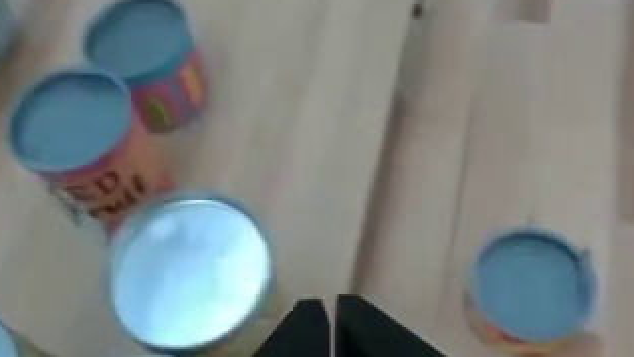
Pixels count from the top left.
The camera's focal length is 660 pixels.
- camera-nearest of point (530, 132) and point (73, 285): Point (73, 285)
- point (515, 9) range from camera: 502 millimetres
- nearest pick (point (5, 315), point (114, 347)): Point (114, 347)
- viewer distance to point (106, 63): 378 millimetres
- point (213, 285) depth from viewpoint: 251 millimetres
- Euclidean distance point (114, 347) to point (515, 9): 371 millimetres
